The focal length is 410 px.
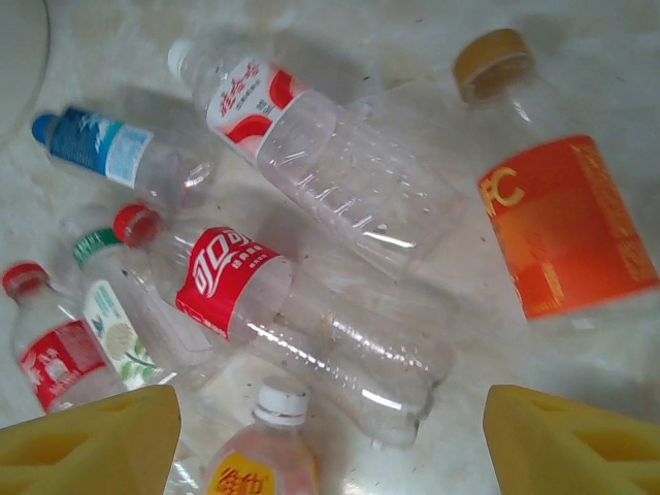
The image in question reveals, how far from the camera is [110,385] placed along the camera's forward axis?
0.909 feet

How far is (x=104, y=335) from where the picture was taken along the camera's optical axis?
0.26 metres

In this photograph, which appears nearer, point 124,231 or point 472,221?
point 472,221

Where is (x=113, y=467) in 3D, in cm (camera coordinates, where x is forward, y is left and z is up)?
(6.7, 3.6, -3.6)

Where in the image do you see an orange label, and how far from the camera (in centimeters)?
(562, 222), 17.7 centimeters

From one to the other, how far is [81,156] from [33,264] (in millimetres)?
111

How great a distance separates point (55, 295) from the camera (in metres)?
0.32

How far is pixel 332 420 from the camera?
0.867ft

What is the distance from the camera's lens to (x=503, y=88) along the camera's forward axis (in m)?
0.23

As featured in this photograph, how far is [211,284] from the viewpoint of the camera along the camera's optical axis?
236 mm

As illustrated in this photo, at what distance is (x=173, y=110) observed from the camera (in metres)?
0.34

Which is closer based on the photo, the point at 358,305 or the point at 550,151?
the point at 550,151

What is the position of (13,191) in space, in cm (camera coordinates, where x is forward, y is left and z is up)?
(39.6, 31.2, 6.0)

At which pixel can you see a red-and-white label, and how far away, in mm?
(252, 104), 235 mm

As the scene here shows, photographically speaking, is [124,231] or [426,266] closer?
[426,266]

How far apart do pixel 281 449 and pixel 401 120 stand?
0.22 meters

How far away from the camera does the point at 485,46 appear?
21.2cm

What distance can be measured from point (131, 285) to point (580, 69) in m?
0.31

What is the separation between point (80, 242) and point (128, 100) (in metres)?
0.14
